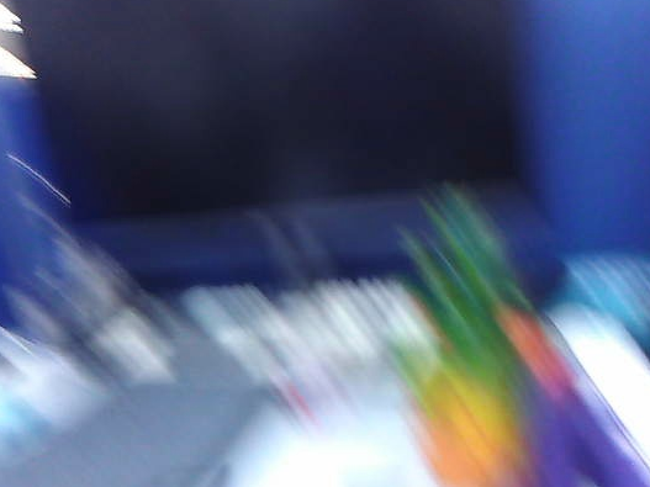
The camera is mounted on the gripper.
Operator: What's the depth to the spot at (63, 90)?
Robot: roughly 28.5 inches
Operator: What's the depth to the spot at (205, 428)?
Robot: roughly 23.6 inches
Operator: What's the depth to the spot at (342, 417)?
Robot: roughly 23.0 inches
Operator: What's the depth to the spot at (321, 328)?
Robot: roughly 30.4 inches
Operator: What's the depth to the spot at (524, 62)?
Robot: roughly 22.6 inches
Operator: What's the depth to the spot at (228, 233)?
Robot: roughly 28.0 inches
